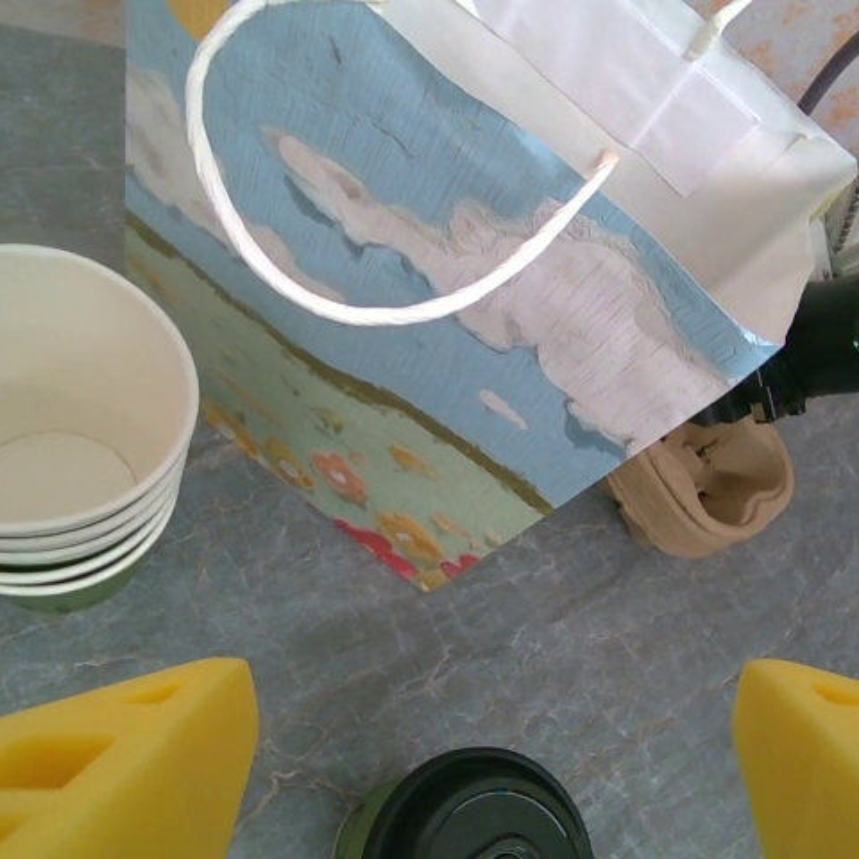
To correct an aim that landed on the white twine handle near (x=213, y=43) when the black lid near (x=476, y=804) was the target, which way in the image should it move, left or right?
right
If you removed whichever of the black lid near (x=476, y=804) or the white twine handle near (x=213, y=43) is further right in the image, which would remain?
the white twine handle
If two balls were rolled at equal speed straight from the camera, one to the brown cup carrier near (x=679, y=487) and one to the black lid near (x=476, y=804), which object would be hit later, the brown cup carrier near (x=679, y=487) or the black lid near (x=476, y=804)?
the brown cup carrier
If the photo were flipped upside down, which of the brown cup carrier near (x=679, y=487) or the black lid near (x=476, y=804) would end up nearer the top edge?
the black lid
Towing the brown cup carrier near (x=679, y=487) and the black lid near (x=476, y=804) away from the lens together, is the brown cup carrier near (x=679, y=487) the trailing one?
no
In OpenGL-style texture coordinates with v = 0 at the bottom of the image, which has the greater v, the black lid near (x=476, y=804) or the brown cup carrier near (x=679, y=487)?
the brown cup carrier
